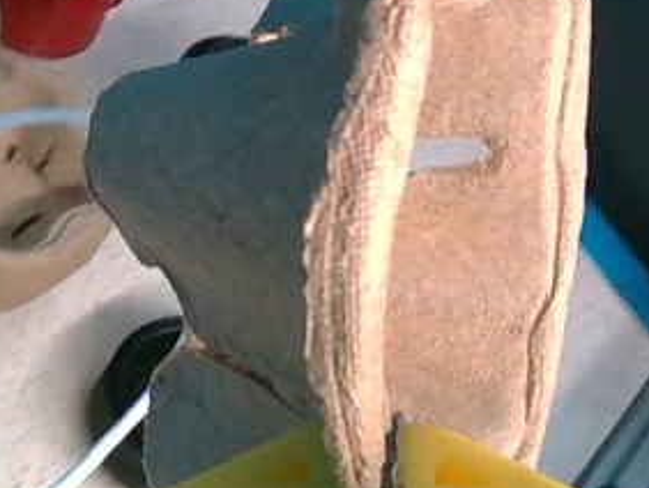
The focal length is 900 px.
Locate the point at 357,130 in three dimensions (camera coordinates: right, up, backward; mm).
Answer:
(3, 9, -67)

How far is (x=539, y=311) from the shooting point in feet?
0.469

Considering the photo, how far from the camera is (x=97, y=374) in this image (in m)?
0.520

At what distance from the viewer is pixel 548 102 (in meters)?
0.137

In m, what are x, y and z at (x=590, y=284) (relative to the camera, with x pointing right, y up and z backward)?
(0.226, -0.033, -0.760)

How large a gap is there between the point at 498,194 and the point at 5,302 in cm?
36.3

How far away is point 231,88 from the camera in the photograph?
0.317ft

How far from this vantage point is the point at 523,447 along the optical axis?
0.141 meters

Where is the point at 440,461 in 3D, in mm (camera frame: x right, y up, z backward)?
(11, -19, -82)

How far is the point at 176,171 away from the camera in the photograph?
102 mm

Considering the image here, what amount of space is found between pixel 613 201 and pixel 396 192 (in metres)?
0.783

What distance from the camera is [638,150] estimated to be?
30.24 inches

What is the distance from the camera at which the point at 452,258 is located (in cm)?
14.6

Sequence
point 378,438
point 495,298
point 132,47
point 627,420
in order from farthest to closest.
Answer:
1. point 627,420
2. point 132,47
3. point 495,298
4. point 378,438

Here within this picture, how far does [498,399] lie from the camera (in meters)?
0.142

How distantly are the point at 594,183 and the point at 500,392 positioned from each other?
0.710 m

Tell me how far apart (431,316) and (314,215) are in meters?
0.080

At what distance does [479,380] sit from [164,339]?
36.9 cm

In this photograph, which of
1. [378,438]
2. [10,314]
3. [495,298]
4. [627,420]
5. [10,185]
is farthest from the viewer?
[627,420]

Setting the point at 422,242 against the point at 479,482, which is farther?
the point at 422,242

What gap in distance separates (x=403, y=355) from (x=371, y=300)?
7.8 centimetres

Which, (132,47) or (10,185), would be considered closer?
(10,185)
